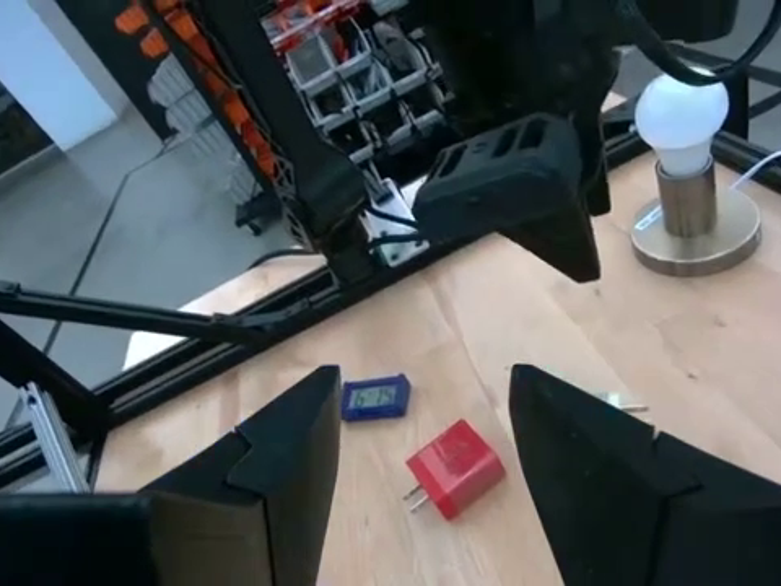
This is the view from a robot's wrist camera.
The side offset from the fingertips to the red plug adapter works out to 4.8 centimeters right.
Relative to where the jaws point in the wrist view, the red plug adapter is 18.8 centimeters down.
